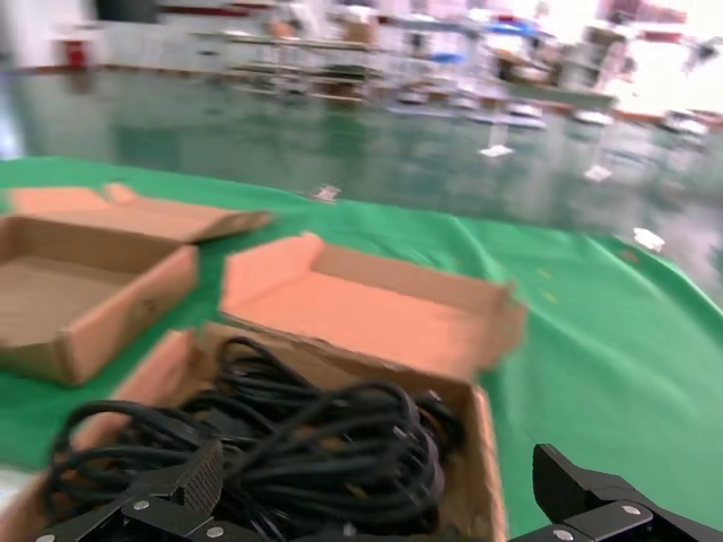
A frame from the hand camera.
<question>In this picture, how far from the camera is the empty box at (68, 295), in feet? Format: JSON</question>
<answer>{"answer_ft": 1.5}</answer>
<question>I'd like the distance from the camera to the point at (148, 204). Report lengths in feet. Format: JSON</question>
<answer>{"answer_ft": 2.3}</answer>
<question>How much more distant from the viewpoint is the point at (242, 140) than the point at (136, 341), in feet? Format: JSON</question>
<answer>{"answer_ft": 12.0}</answer>
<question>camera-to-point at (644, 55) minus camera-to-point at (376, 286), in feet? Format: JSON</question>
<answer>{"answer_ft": 12.5}</answer>
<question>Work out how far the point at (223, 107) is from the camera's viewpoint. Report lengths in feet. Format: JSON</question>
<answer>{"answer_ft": 16.4}</answer>
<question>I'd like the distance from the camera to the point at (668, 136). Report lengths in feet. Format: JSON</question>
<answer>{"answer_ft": 15.0}</answer>
